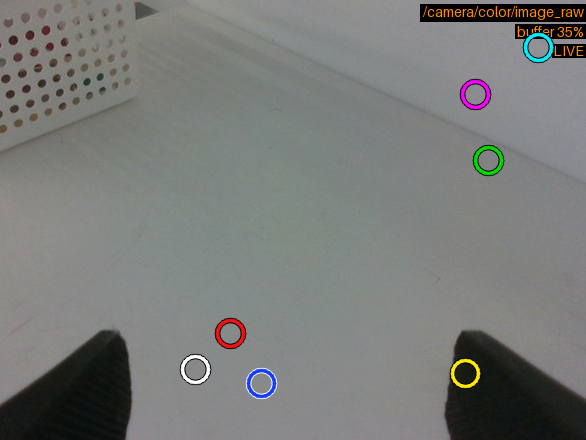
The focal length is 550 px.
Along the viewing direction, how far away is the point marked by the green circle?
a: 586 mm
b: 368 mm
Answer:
a: 586 mm
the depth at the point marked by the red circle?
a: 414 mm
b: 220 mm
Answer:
a: 414 mm
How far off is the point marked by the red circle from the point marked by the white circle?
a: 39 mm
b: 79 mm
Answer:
a: 39 mm
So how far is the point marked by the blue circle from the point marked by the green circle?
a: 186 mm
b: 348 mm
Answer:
b: 348 mm
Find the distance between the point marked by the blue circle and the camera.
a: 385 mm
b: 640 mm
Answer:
a: 385 mm
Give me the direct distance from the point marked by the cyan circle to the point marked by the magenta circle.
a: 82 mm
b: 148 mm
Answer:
a: 82 mm
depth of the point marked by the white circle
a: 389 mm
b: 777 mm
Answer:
a: 389 mm
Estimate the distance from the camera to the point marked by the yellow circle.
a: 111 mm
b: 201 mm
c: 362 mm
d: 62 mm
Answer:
a: 111 mm
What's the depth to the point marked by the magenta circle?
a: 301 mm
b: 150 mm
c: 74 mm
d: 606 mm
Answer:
d: 606 mm
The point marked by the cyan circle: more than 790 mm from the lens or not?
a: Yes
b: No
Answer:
b: No
